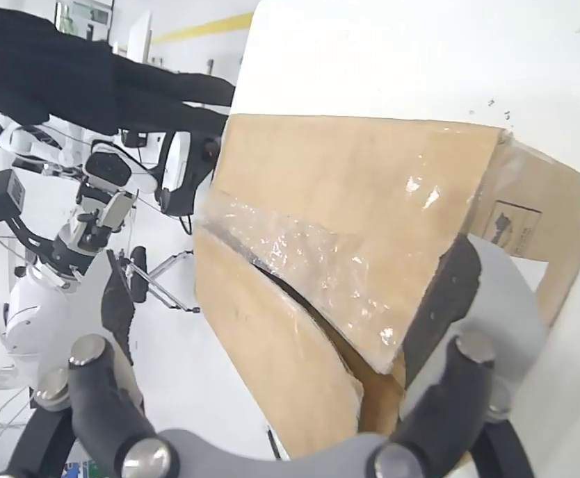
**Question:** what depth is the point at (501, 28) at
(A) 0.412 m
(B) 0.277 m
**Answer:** B

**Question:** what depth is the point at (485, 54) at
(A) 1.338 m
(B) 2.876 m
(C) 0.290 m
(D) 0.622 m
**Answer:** C

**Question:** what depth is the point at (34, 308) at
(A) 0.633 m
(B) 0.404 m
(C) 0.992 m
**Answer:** B

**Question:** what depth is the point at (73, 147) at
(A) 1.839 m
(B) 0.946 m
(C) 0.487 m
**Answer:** A

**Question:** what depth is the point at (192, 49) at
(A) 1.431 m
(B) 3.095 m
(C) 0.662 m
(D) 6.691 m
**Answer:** B

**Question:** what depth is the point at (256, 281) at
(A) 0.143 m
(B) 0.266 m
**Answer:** B

